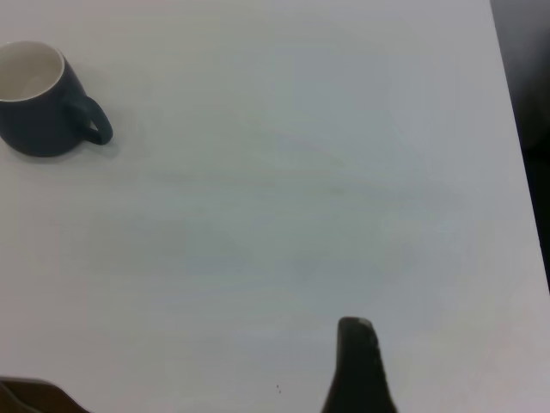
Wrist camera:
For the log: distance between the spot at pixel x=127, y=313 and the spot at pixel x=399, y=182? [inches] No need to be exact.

12

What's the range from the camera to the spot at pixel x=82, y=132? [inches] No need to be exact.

22

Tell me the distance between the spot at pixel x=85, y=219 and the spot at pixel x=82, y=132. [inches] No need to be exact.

4

